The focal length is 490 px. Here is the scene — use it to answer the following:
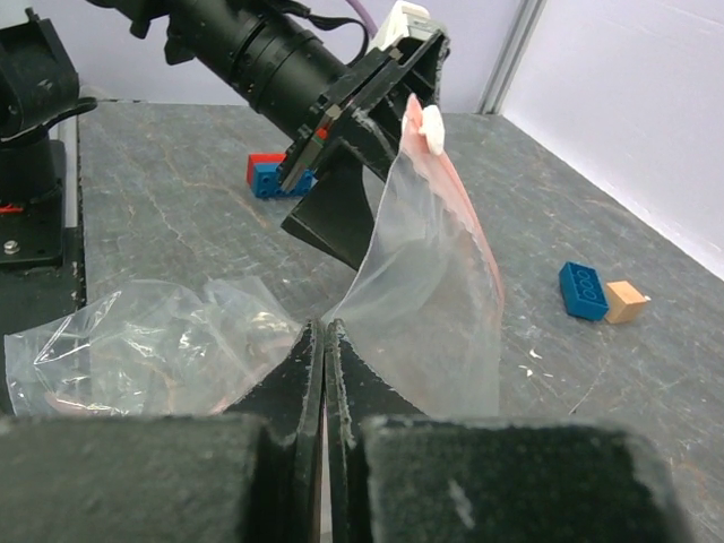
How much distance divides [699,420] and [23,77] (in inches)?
23.45

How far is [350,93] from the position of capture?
0.27m

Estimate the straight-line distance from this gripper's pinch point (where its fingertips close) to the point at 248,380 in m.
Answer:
0.21

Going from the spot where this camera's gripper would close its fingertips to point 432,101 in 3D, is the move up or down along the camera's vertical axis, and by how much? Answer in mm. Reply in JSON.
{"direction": "up", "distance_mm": 114}

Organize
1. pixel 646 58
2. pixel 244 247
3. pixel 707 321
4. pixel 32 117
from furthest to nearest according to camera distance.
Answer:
pixel 646 58 → pixel 707 321 → pixel 244 247 → pixel 32 117

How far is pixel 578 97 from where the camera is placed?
80.9 centimetres

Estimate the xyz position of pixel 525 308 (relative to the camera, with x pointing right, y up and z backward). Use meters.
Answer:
(0.157, -0.036, -0.485)

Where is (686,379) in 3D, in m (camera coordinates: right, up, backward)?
(0.295, -0.099, -0.463)

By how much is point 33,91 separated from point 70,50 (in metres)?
0.37

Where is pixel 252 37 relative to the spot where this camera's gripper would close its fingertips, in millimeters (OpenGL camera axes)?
(-52, 152, -128)

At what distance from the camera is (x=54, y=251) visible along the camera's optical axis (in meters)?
0.38

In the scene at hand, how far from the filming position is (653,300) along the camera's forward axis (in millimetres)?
554

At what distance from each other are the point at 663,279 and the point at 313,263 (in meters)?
0.42

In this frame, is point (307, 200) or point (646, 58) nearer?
point (307, 200)

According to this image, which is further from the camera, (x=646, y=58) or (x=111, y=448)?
(x=646, y=58)

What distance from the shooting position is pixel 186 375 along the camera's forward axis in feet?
1.07

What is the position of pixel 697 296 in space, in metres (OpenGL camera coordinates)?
(0.383, -0.029, -0.583)

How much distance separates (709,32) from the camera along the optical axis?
64.1 cm

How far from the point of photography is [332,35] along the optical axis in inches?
30.04

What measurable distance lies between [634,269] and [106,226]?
1.892 feet

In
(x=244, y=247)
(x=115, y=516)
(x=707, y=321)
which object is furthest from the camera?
(x=707, y=321)

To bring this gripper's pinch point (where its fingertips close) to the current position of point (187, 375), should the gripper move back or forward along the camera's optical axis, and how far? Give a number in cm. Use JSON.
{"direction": "forward", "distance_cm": 17.9}

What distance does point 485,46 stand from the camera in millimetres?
890

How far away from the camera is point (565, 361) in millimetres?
440

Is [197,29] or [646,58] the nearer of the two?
[197,29]

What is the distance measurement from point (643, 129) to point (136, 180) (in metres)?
0.68

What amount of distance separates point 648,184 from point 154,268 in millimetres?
676
